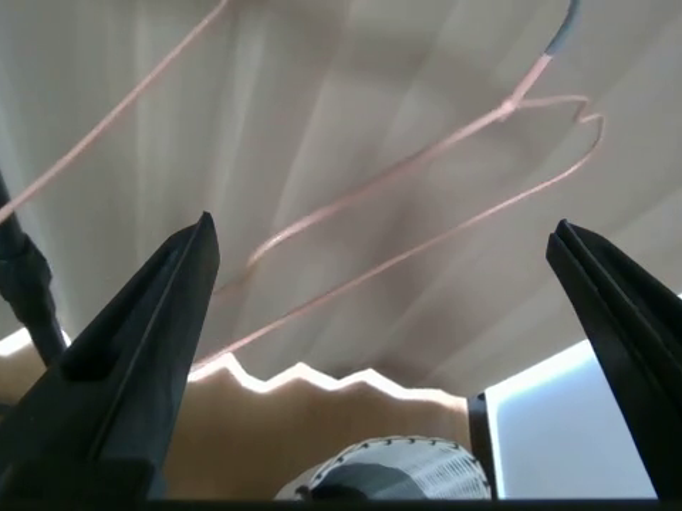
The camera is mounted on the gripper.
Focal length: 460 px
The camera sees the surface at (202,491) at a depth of 96.2 cm.
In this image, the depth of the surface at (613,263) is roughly 18.7 cm.
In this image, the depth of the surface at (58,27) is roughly 40.0 cm.
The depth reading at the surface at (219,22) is 38.7 cm.
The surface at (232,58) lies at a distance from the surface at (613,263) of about 35.6 cm.
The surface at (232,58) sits 41.2 cm from the camera.
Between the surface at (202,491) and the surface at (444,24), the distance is 97.9 cm.
